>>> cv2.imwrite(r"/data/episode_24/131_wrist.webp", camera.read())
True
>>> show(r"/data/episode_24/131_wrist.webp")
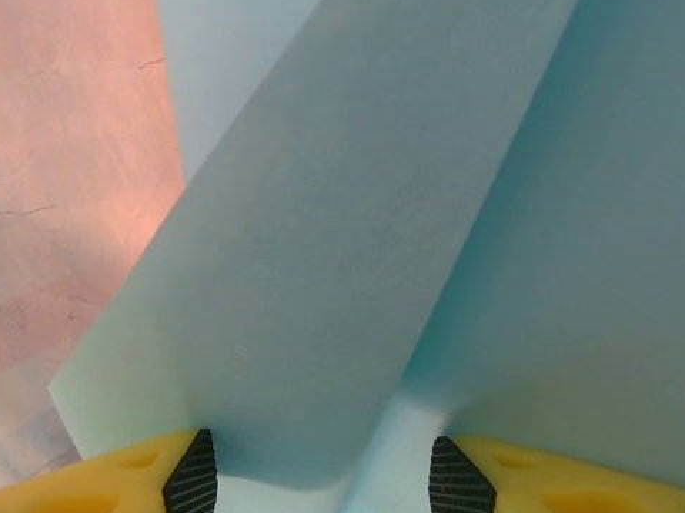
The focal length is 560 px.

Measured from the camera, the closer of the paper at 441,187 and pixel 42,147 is the paper at 441,187.
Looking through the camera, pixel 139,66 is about 0.104 meters away.
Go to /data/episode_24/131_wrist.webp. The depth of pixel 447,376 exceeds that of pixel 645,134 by 0.026 meters.
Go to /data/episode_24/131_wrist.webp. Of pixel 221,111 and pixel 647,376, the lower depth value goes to pixel 647,376.
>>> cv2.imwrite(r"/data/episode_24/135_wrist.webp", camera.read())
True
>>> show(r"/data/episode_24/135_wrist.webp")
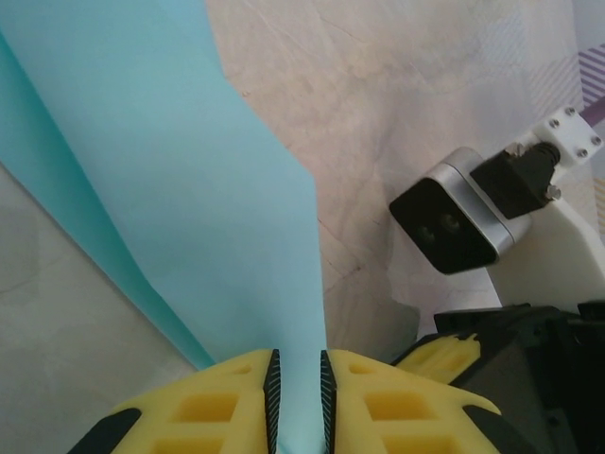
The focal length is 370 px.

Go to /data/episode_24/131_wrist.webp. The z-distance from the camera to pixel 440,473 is 0.093 meters.
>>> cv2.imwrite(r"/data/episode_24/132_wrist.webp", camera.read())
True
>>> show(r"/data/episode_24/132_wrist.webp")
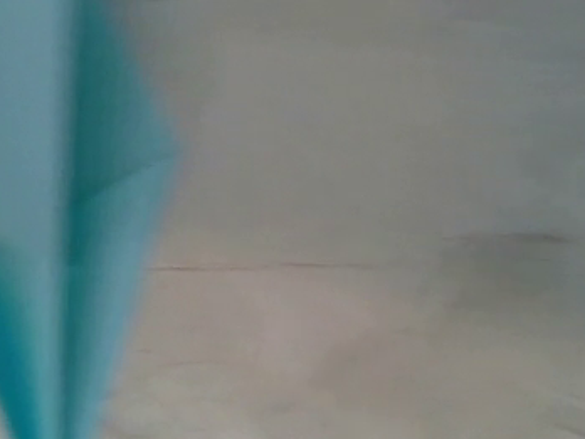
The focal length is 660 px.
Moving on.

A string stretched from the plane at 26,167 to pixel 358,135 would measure 0.108 meters.
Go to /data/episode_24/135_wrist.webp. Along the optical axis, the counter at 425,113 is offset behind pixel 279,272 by 0.074 meters.
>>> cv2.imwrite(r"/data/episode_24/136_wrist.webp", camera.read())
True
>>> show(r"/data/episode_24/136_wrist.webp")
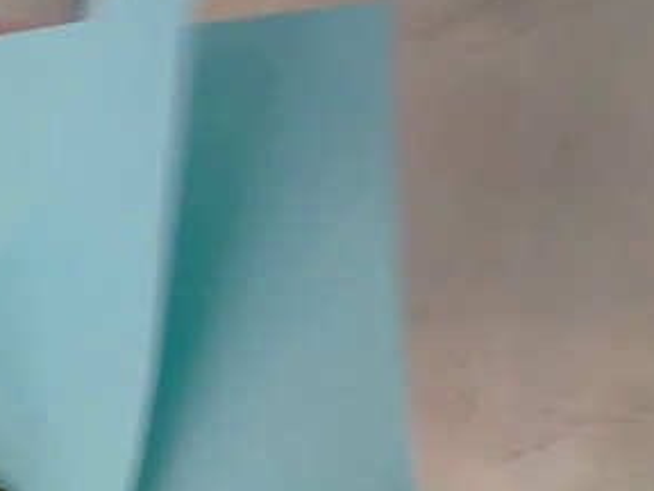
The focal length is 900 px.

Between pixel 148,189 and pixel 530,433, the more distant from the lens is pixel 530,433.
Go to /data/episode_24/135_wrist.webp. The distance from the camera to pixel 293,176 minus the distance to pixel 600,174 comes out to -0.338 meters.
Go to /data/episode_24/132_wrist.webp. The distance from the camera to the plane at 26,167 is 0.210 meters.
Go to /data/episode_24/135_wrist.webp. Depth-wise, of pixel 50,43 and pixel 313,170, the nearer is pixel 50,43.
